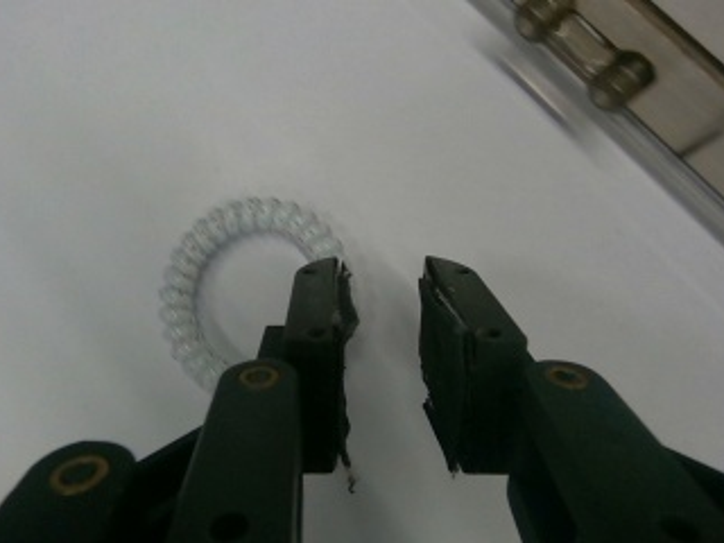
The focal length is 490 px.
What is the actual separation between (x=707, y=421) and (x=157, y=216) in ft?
0.494

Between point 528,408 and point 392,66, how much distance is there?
0.104 m

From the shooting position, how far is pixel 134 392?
130mm

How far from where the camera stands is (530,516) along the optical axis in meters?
0.067

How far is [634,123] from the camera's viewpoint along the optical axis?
13.0 centimetres

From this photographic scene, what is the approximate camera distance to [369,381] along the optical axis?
12.7 centimetres

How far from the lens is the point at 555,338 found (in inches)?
4.95

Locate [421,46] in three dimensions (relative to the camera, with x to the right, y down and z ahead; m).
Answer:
(0.017, -0.063, 0.139)

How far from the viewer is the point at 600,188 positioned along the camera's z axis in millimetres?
131

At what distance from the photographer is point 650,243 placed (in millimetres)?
128

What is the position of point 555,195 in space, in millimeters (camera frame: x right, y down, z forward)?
(51, -20, 131)

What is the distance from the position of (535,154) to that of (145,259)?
11.0cm

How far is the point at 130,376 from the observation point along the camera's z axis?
13.0 centimetres

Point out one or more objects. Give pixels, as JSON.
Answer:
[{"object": "ring", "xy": [243, 290]}]
